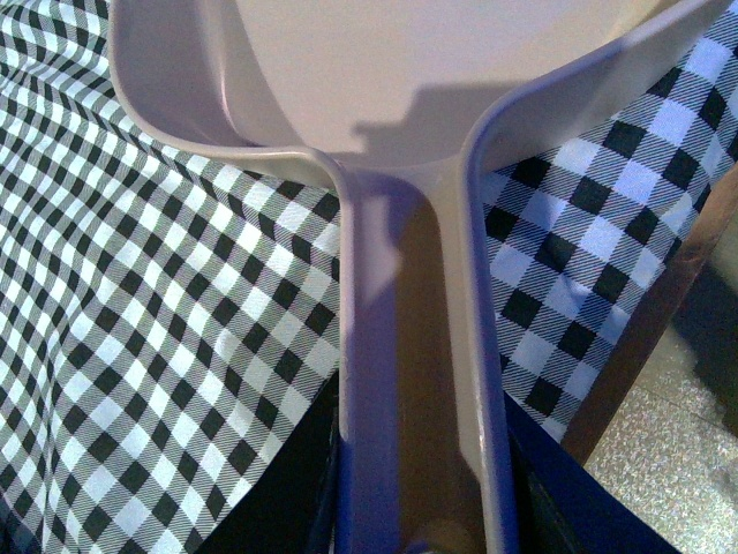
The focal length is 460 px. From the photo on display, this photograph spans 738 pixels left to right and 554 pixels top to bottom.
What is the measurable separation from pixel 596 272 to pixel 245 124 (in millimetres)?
149

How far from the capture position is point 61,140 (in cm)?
27.6

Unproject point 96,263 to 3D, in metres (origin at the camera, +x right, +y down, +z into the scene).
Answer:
(-0.139, -0.010, 0.233)

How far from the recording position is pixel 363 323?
89 mm

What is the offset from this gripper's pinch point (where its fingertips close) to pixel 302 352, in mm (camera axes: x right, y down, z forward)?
(-33, 4, 70)

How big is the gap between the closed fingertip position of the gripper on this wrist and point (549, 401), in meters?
0.069

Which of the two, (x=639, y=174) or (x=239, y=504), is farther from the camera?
(x=639, y=174)

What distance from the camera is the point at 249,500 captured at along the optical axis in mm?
65

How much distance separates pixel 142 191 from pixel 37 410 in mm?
127

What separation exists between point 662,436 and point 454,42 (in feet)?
1.904

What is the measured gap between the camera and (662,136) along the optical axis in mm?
139

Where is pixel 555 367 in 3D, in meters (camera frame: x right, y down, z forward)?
(0.060, 0.027, 0.147)

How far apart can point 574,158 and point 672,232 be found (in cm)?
4.0

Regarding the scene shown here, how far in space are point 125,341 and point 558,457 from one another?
0.203m

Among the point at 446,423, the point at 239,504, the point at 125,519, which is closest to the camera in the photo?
the point at 239,504

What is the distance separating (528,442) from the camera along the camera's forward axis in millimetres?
77

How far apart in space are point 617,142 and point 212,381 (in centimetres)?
17.1

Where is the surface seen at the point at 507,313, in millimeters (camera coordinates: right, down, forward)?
(45, 10, 149)

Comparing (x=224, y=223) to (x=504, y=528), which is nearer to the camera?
(x=504, y=528)

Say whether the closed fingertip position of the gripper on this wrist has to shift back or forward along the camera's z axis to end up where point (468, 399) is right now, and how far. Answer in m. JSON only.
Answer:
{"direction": "back", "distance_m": 0.023}

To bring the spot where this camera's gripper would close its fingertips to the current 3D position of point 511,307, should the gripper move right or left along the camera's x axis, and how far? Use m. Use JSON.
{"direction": "right", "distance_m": 0.037}

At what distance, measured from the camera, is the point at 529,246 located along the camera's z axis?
0.148m

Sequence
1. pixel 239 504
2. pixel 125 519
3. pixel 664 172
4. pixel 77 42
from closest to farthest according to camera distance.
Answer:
pixel 239 504, pixel 664 172, pixel 125 519, pixel 77 42

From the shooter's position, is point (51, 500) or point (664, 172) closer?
point (664, 172)

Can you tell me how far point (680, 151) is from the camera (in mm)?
139

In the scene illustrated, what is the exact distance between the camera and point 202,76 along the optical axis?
19.8 cm

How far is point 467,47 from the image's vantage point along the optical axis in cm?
17.0
